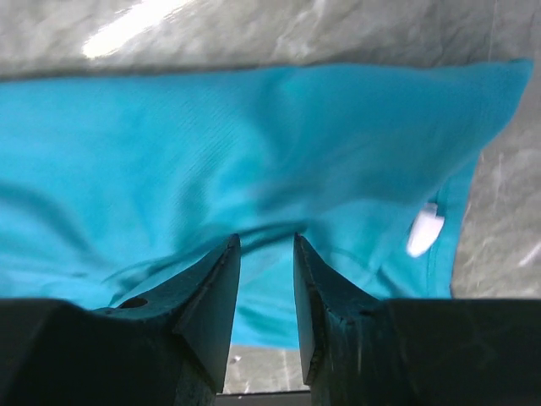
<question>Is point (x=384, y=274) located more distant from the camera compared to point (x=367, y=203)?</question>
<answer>yes</answer>
